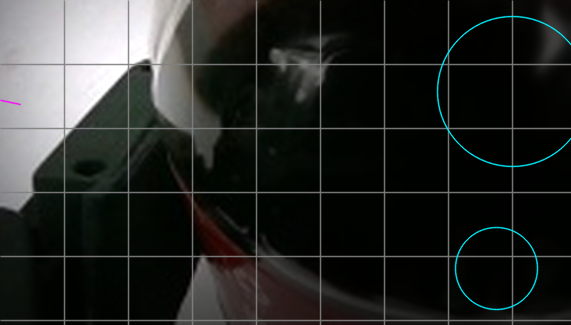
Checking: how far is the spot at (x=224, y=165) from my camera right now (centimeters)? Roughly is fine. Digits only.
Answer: 7
